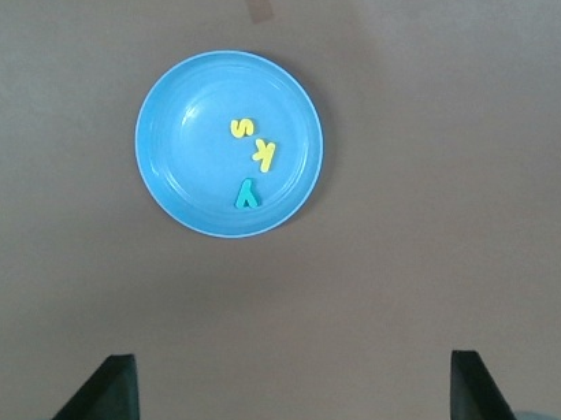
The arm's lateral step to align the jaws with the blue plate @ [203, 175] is 12.9 cm to the left.
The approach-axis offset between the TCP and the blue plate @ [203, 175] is 41.8 cm.
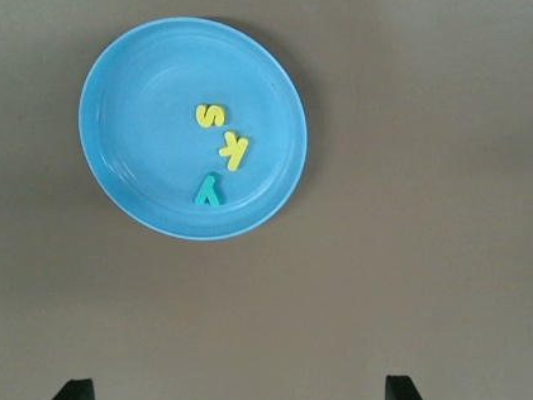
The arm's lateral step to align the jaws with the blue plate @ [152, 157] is 10.2 cm to the left.
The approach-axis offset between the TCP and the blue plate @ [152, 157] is 29.5 cm.
